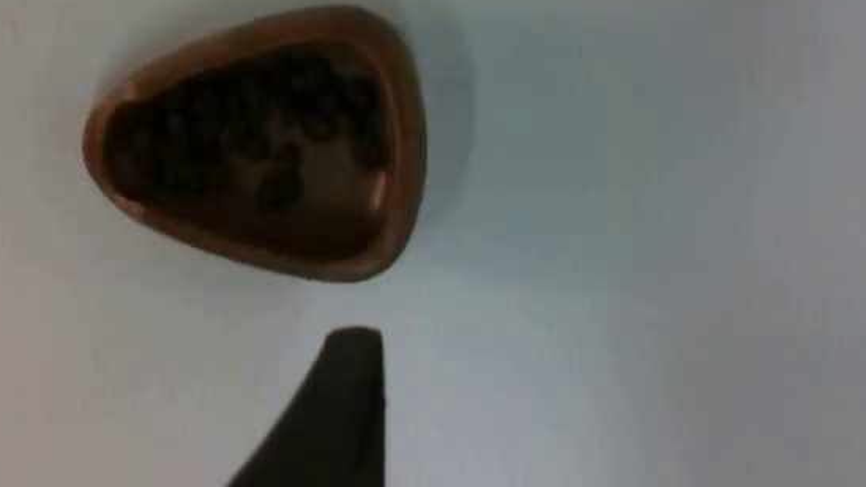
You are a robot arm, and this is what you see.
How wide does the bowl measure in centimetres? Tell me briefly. Somewhere near 7.0 cm.
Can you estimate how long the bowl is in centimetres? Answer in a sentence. That's around 9.9 cm.
